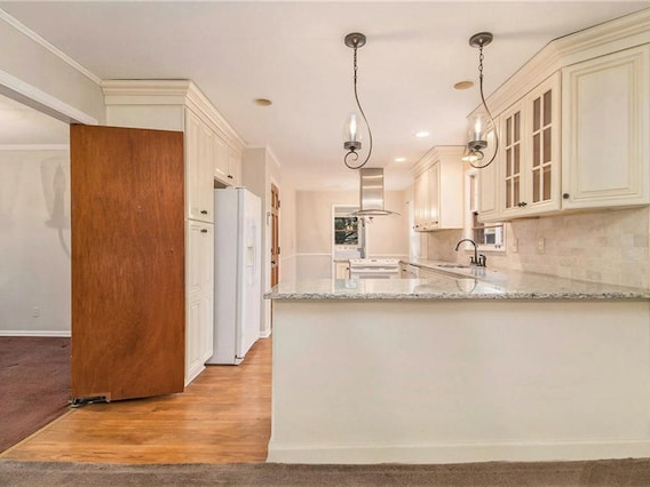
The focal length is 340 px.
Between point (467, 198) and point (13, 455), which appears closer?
point (13, 455)

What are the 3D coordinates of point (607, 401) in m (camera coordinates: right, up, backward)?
(1.53, -0.86, -1.83)

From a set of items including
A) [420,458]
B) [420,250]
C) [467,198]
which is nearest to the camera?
[420,458]

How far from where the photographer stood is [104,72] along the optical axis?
250 cm

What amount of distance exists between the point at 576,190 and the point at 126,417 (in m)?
3.26

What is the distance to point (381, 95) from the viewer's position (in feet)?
9.15

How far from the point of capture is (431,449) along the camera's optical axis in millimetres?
1820

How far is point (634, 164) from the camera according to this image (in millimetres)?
1843

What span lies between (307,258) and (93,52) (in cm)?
630

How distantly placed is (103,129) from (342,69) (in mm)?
1778

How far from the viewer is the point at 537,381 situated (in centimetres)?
183

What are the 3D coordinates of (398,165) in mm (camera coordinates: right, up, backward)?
(1185, 1258, -5422)

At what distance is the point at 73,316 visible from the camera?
8.16 ft

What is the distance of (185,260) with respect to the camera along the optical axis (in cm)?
277

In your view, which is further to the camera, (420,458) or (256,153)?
(256,153)

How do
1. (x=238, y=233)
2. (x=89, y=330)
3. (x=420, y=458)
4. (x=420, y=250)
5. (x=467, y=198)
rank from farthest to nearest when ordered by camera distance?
(x=420, y=250) → (x=467, y=198) → (x=238, y=233) → (x=89, y=330) → (x=420, y=458)

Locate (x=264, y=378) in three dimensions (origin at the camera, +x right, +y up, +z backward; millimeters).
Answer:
(-529, -1194, -2988)

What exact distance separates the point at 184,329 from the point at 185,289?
12.5 inches

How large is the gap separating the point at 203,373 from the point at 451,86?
3.26 meters

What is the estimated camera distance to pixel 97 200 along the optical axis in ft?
8.11

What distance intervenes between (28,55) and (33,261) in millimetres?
3295

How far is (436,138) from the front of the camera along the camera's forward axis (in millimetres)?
3948

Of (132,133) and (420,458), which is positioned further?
(132,133)
